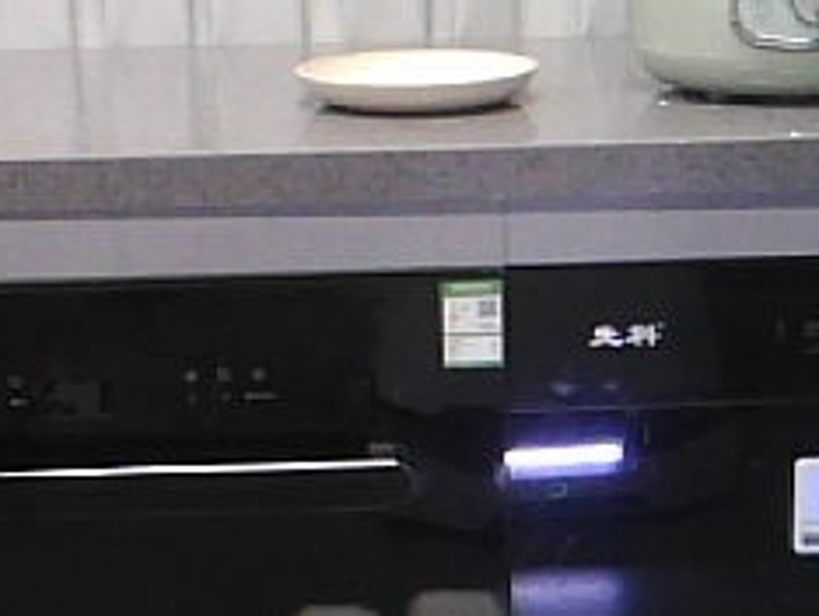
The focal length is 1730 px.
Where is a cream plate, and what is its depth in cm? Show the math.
Location: (351, 92)
Endpoints: (302, 82), (526, 82)
Size in the image = 526 − 302 = 224 px
Real size ≈ 17.3 cm
Depth = focal length × real size ÷ size in the image = 1730 × 17.3 ÷ 224 = 133.6 cm
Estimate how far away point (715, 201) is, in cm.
121.0
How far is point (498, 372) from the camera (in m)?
1.246
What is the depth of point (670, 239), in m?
1.220
